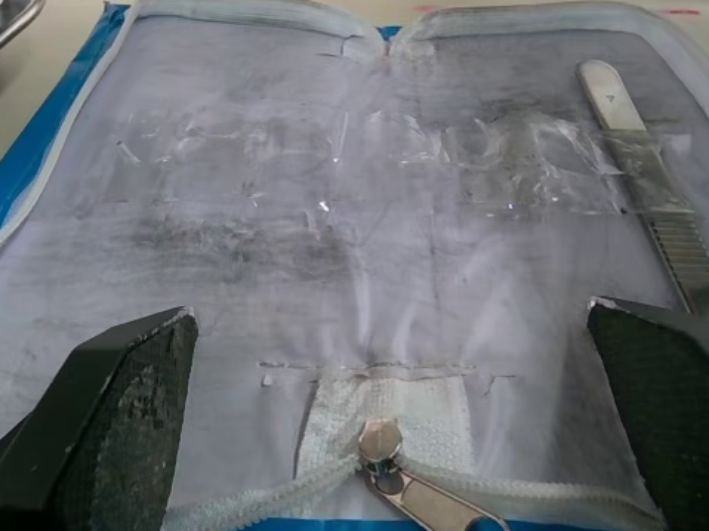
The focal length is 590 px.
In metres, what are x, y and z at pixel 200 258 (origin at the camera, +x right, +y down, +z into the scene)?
(-0.030, -0.001, 0.114)

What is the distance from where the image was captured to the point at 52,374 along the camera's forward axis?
9.3 cm

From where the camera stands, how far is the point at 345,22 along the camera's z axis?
0.19 m

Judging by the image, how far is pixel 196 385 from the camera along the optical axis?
0.10 metres

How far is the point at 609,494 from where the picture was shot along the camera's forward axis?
82mm

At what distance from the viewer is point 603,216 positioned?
4.81 inches

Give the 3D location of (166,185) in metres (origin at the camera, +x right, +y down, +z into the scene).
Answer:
(-0.042, -0.018, 0.128)

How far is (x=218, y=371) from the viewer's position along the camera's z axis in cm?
9.7

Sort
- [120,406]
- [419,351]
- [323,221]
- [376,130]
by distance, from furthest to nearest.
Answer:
1. [376,130]
2. [323,221]
3. [419,351]
4. [120,406]

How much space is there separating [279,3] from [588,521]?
0.17m

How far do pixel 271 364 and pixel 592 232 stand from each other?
0.07 m

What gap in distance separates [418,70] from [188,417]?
0.387 ft

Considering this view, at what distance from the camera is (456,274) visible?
4.39 inches

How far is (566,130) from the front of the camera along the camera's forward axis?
5.65 inches

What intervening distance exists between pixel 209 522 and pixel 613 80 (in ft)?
0.48

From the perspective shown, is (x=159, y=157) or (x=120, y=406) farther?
(x=159, y=157)

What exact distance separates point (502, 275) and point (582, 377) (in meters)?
0.02

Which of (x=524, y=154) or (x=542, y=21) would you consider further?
(x=542, y=21)

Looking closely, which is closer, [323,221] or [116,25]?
[323,221]

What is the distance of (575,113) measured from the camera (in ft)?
0.49

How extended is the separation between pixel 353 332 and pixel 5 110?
130 mm

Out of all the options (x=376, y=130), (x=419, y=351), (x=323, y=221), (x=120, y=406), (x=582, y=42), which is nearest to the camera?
(x=120, y=406)

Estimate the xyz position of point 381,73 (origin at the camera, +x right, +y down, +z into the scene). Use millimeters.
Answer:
(7, -55, 165)
